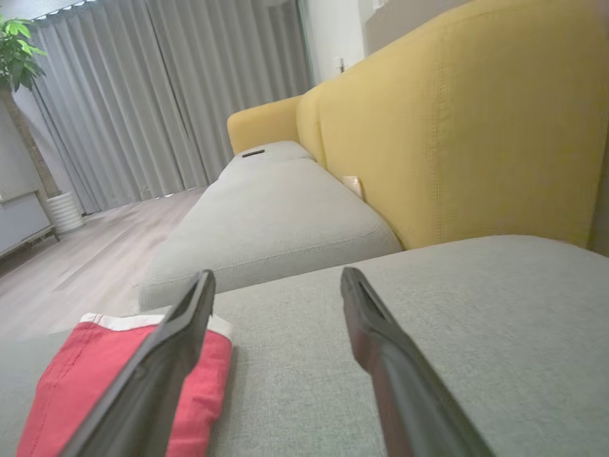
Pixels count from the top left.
is point (599, 124) behind point (340, 381) depth-wise
Answer yes or no. Yes
Quick check: how far is point (164, 225) from point (108, 233)? Use feet. Number only. 1.9
Could you check if point (458, 41) is closer to the camera than 0.7 ft? Answer yes or no. No
